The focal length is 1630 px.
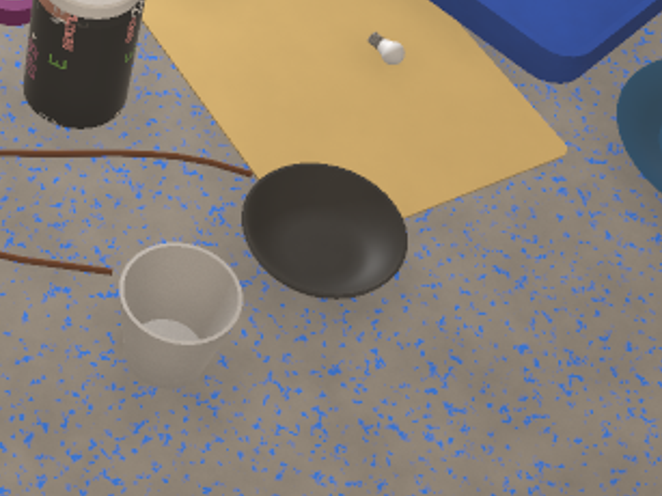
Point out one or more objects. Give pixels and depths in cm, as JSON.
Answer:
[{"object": "bowl", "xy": [324, 231], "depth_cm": 131.3}]

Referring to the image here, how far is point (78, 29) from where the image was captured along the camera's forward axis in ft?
4.040

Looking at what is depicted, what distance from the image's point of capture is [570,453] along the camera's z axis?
1245 millimetres

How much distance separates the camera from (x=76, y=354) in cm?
119.7

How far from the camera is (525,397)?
126.7cm

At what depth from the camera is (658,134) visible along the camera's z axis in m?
1.467

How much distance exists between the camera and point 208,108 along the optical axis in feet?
4.500
